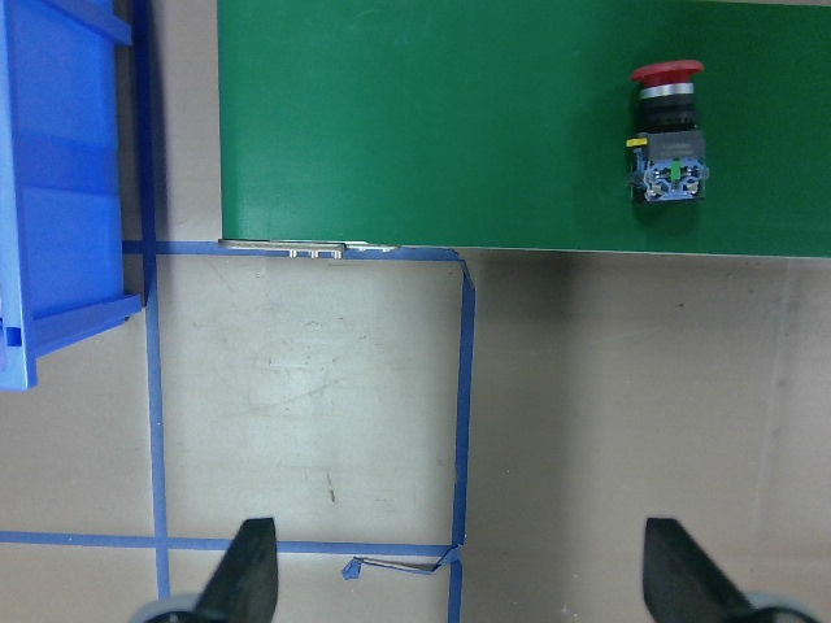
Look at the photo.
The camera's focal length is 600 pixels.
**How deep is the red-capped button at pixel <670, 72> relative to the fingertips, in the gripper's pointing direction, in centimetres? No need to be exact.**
20 centimetres.

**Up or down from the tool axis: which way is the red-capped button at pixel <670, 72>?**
Up.

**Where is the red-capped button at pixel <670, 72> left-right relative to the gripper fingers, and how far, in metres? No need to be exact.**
0.13 metres to the right.

